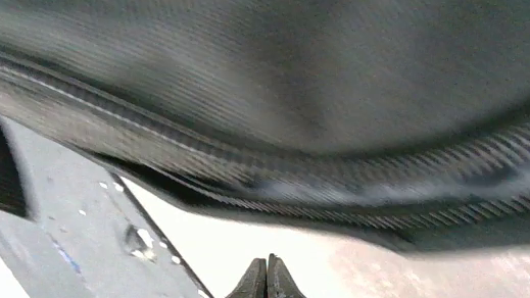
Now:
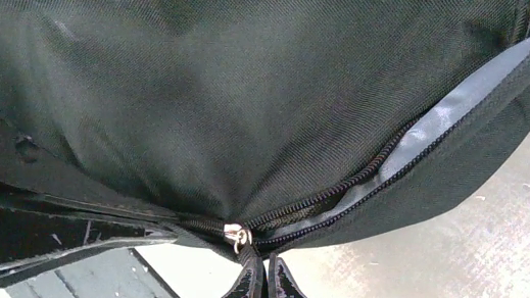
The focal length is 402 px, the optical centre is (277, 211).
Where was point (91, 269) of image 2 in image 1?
[48, 175]
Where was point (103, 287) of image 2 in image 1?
[64, 201]
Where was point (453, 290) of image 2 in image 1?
out of view
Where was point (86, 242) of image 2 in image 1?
moved
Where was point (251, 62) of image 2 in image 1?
out of view
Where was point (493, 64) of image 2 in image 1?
out of view
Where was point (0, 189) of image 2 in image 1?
moved
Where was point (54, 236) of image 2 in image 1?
moved
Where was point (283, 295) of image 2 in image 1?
on the gripper
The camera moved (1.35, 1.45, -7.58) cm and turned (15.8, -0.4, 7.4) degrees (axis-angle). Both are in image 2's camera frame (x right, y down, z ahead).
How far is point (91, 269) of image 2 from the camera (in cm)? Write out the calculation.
Match in image 1: (48, 175)
Lens distortion: small
Corrected for the turn = (48, 175) rotated by (-15.8, 0.4, -7.4) degrees = (51, 317)
Disparity in y = 317 − 269 = 48 px
Pixels from centre = 317 − 211 = 106 px
Depth = (focal length × move down − pixels from centre × move ahead) ÷ disparity = (402 × 1.45 − 106 × (-7.58)) ÷ 48 = (582.9 − (-803.48)) ÷ 48 = 1386.38 ÷ 48 = 28.9 cm
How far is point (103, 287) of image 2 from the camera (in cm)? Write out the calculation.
Match in image 1: (64, 201)
Lens distortion: small
Corrected for the turn = (64, 201) rotated by (-15.8, 0.4, -7.4) degrees = (67, 343)
Disparity in y = 343 − 287 = 56 px
Pixels from centre = 343 − 211 = 132 px
Depth = (focal length × move down − pixels from centre × move ahead) ÷ disparity = (402 × 1.45 − 132 × (-7.58)) ÷ 56 = (582.9 − (-1000.56)) ÷ 56 = 1583.46 ÷ 56 = 28.3 cm
